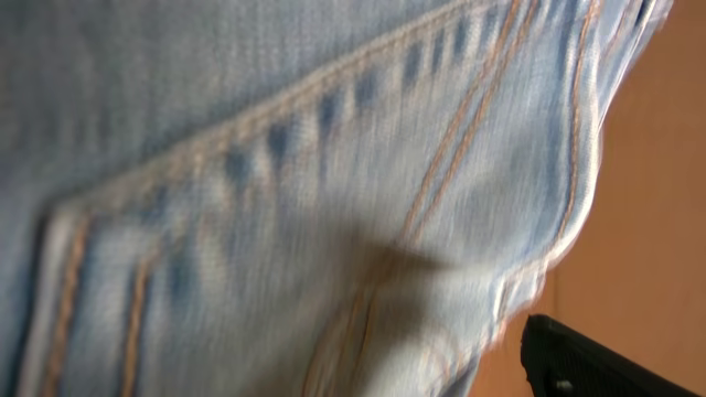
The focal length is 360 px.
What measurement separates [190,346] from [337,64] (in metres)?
0.107

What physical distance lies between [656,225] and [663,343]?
19.8cm

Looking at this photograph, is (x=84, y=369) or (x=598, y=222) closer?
(x=84, y=369)

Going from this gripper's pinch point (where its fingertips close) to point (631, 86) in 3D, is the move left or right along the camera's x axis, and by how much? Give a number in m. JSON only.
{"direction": "right", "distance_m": 0.231}

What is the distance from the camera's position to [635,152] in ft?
1.067

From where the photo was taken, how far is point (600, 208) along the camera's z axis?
385 millimetres

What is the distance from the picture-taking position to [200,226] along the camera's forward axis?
0.345ft

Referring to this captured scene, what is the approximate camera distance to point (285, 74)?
0.382 ft

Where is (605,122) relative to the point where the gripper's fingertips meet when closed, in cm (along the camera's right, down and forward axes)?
(23.3, -10.4, 23.3)

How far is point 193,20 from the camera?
0.093 meters

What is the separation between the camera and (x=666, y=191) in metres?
0.328

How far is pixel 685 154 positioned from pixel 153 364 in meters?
0.399

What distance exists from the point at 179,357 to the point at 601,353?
0.109 m

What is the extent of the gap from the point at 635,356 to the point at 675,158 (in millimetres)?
333

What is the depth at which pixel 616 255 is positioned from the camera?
1.346ft

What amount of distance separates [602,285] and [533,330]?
0.457 meters

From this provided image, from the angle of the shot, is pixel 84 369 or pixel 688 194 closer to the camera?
pixel 84 369

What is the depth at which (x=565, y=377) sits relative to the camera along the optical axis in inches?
3.06

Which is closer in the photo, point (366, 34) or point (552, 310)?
point (366, 34)

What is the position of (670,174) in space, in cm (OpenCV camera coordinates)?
(28.2, -2.2, 31.7)

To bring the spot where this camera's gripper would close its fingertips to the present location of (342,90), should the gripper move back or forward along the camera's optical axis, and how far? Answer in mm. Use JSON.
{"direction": "forward", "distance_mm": 40}

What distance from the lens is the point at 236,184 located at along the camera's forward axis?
112 millimetres

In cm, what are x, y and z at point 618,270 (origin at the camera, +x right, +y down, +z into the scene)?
(31.4, 8.5, 42.2)

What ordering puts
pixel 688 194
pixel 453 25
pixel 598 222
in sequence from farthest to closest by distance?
pixel 598 222, pixel 688 194, pixel 453 25

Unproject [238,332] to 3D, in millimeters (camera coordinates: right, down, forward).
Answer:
(-40, 46, 123)

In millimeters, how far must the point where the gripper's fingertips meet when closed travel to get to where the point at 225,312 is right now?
47

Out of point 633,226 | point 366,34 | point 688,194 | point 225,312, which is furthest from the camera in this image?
point 633,226
